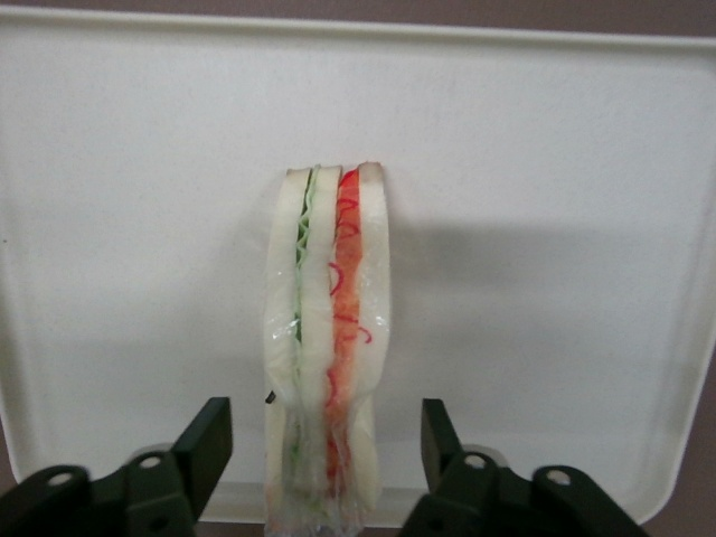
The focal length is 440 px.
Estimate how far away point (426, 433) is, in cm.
13.8
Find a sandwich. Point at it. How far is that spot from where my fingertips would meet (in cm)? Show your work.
Where the fingertips would meet: pixel (328, 413), depth ≈ 16.3 cm
Sandwich: pixel (328, 336), depth ≈ 15.8 cm
Ahead = object depth - fingertip depth = 15.8 - 16.3 = -0.5 cm
Right of the fingertips ≈ 0.0 cm
Down from the fingertips ≈ -3.0 cm
Distance = sqrt(ahead^2 + right^2 + down^2) = sqrt((-0.5)^2 + 0.0^2 + (-3.0)^2) = 3.0 cm
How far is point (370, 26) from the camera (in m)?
0.191
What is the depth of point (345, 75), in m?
0.198
